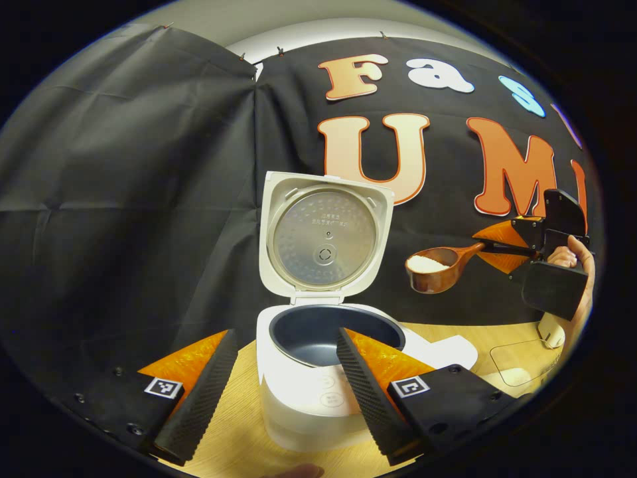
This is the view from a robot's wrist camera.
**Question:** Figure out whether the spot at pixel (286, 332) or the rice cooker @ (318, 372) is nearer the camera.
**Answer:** the rice cooker @ (318, 372)

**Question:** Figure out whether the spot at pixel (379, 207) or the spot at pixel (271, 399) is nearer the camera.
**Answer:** the spot at pixel (271, 399)

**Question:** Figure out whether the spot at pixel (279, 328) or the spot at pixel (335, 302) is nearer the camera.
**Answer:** the spot at pixel (279, 328)

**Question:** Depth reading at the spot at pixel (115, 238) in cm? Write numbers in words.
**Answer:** thirty-three centimetres

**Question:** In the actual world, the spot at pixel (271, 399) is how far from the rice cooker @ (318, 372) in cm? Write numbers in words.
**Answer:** five centimetres

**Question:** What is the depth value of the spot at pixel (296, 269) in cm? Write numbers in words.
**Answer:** thirty-six centimetres

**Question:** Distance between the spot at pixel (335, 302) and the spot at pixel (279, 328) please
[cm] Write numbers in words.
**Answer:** fourteen centimetres

